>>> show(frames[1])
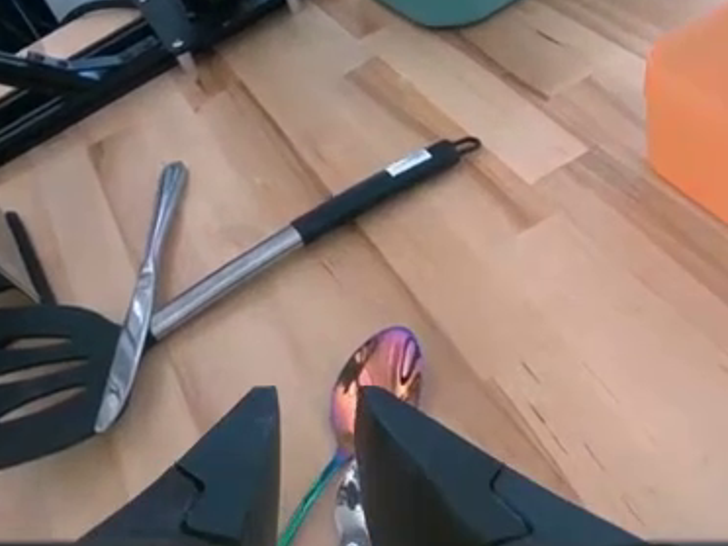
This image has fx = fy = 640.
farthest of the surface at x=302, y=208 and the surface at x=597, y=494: The surface at x=302, y=208.
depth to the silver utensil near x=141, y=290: 15.0 inches.
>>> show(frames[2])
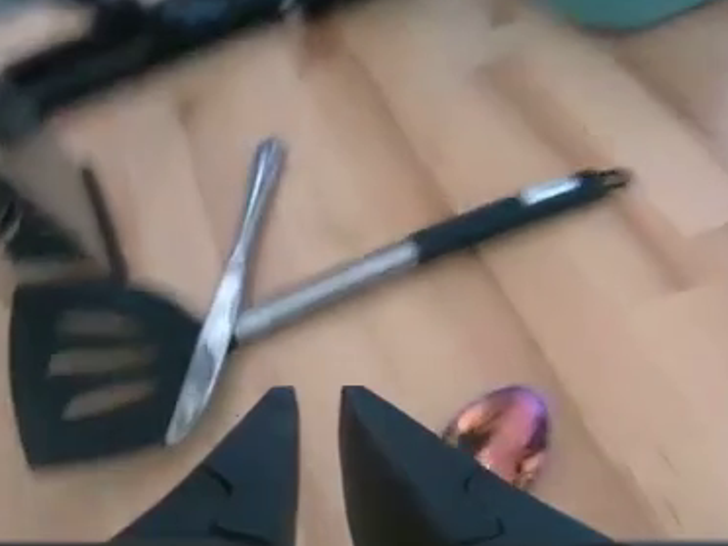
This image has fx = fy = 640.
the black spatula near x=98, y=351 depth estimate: 12.8 inches.
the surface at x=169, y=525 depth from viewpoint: 2.2 inches.
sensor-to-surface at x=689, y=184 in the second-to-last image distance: 13.9 inches.
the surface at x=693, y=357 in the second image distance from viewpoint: 12.4 inches.
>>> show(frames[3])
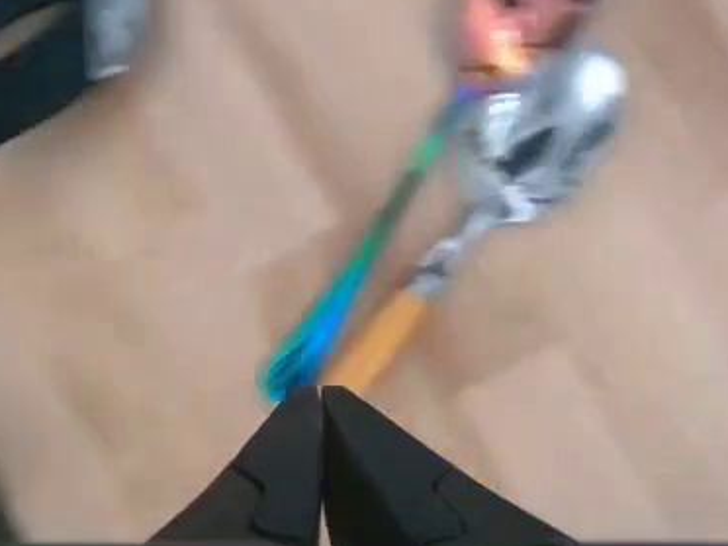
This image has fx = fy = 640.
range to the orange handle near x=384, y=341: 9.4 inches.
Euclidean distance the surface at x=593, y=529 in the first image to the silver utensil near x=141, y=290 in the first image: 14.0 inches.
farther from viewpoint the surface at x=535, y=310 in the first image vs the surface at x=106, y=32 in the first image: The surface at x=106, y=32 in the first image.
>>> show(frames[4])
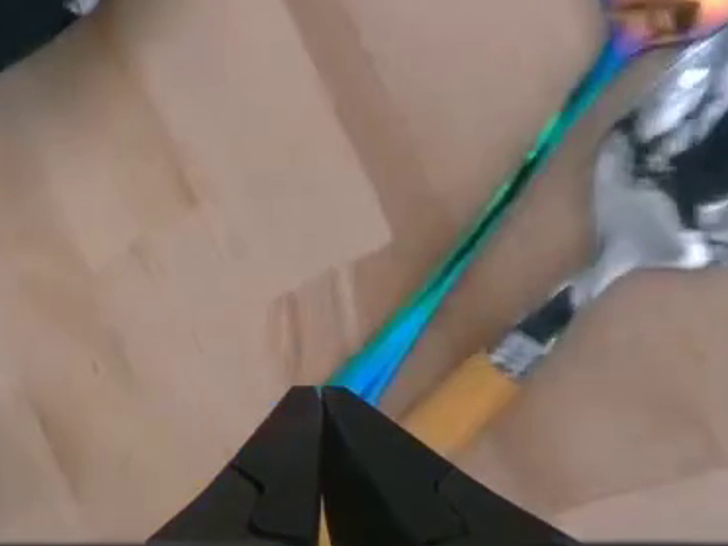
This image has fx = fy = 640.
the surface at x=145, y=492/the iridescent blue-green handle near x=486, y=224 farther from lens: The surface at x=145, y=492.
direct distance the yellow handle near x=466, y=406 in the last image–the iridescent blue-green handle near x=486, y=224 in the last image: 1.7 inches.
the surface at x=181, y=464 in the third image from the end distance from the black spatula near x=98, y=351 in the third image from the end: 3.0 inches.
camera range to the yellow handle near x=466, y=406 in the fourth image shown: 6.2 inches.
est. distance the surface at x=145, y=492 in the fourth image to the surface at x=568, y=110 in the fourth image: 6.4 inches.
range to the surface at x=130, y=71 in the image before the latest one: 9.6 inches.
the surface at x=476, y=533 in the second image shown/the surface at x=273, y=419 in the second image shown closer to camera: The surface at x=476, y=533 in the second image shown.
